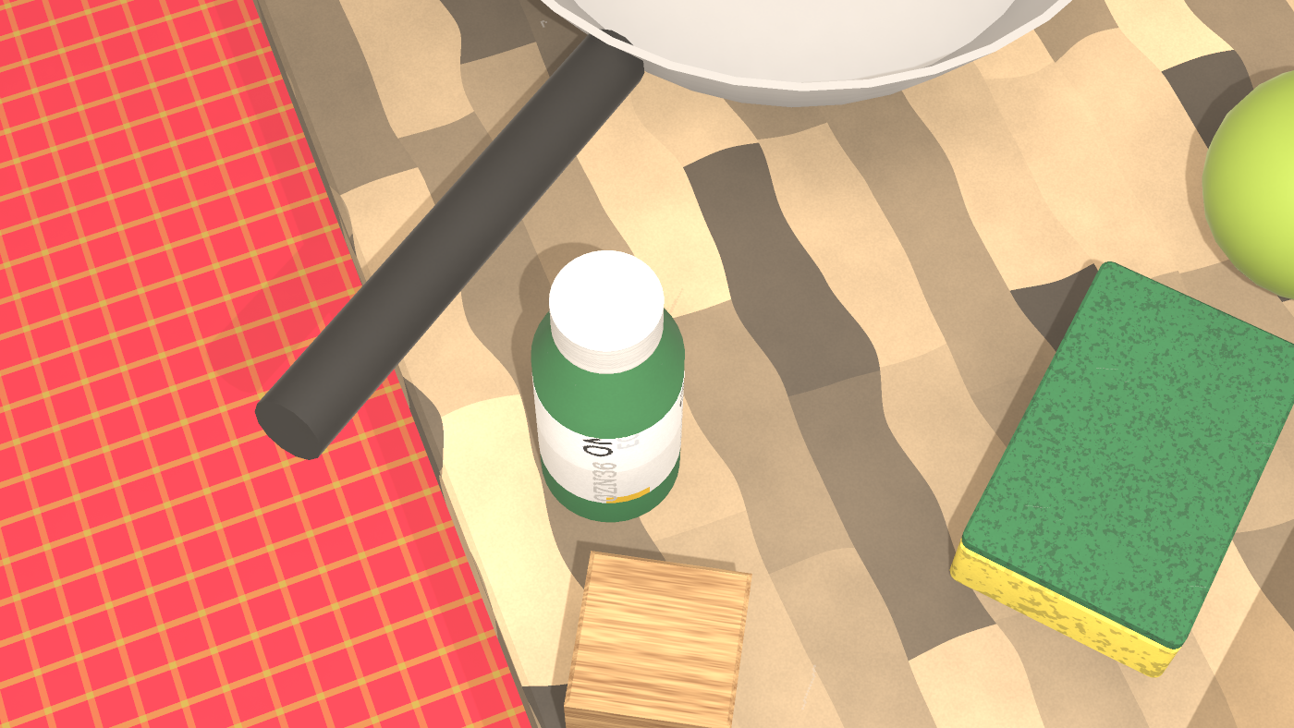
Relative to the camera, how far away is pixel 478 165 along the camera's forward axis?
0.622 meters

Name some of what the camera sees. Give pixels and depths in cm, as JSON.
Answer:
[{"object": "bottle", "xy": [608, 388], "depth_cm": 56.0}]

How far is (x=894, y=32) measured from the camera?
27.81 inches

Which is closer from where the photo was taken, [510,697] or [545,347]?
[545,347]

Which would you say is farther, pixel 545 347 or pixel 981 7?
pixel 981 7

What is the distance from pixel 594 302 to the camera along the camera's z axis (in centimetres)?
55.0

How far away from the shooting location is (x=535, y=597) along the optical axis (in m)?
0.620

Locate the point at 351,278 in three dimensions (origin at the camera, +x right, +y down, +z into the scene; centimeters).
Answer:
(-21.4, -6.2, 153.3)

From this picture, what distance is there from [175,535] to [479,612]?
0.711 ft

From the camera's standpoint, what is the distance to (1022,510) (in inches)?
23.57

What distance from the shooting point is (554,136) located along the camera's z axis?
632 millimetres

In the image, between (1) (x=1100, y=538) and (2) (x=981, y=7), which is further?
(2) (x=981, y=7)

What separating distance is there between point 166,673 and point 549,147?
0.863 metres

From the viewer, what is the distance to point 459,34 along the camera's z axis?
0.710 m

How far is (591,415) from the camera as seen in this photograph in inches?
22.33

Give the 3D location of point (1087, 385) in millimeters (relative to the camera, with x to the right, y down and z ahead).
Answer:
(128, 6, 616)

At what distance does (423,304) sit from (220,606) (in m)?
0.874

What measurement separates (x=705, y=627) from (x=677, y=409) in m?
0.063
